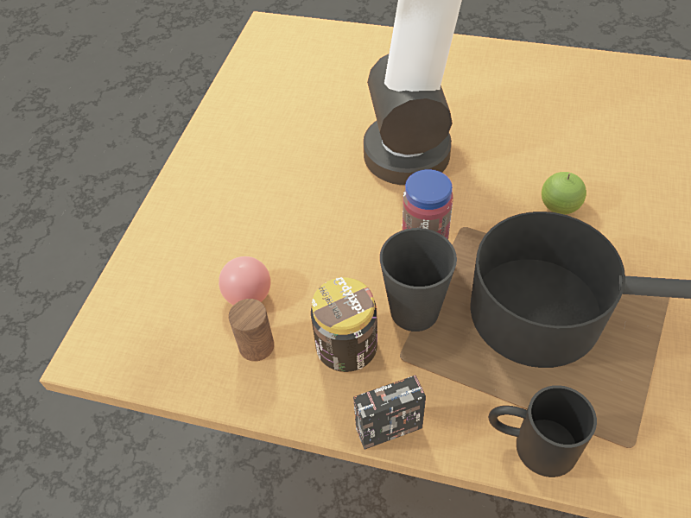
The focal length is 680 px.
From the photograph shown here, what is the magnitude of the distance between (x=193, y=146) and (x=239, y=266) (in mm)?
322

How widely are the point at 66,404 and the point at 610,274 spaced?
4.409 ft

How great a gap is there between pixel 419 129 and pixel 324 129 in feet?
0.696

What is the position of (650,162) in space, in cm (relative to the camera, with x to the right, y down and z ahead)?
(45.8, -14.4, 102.6)

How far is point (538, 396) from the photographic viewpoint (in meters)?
0.722

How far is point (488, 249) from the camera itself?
86.1cm

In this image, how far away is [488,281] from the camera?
901 mm

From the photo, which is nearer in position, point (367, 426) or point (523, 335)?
point (367, 426)

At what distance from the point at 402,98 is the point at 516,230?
23.0 centimetres

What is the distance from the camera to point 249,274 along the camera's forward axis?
2.803 ft

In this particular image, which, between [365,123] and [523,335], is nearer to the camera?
[523,335]

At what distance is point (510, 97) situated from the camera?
113.1cm

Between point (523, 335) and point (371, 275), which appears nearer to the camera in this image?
point (523, 335)

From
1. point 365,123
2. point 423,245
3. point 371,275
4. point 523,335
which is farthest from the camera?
point 365,123

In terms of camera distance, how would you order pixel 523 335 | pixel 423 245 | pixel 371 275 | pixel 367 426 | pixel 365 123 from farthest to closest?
pixel 365 123
pixel 371 275
pixel 423 245
pixel 523 335
pixel 367 426

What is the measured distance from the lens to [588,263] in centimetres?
86.8

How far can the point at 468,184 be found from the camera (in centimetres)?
101.6

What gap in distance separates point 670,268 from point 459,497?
790mm

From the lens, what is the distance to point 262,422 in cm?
80.1

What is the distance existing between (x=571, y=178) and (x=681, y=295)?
24.0cm

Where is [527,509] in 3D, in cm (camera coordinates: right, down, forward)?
(38.9, 53.6, 146.3)

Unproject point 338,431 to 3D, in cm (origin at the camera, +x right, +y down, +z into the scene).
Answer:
(-0.8, 19.9, 79.0)

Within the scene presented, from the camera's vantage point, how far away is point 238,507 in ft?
4.903
